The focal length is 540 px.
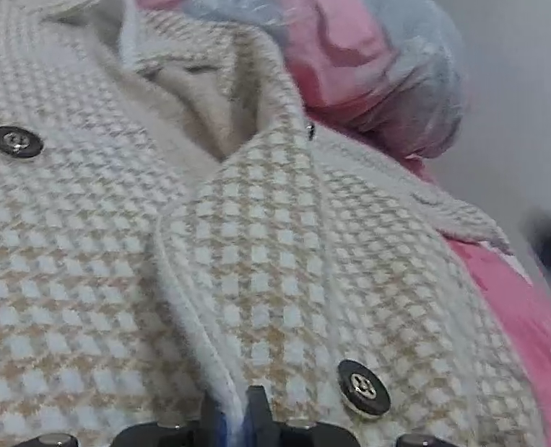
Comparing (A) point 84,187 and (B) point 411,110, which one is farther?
(B) point 411,110

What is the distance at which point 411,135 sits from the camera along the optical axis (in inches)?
33.89

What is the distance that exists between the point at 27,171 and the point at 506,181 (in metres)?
1.667

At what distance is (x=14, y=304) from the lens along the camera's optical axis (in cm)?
15.7

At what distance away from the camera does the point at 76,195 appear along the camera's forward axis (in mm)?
235

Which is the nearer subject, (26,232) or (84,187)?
(26,232)

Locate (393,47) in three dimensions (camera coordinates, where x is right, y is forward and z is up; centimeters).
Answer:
(19.1, 82.4, 28.5)

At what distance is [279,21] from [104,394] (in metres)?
0.623

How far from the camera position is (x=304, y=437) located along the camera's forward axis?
102 millimetres

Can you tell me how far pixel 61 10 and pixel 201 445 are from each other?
47.4cm

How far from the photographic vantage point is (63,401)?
0.136 meters

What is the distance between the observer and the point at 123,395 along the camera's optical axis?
5.98 inches

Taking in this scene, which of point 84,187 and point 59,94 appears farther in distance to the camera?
point 59,94

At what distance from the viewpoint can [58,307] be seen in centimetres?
16.8

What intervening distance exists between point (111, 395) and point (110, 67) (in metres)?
0.336

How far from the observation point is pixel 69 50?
0.395 m

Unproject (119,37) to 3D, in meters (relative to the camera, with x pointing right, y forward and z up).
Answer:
(-0.144, 0.476, 0.179)
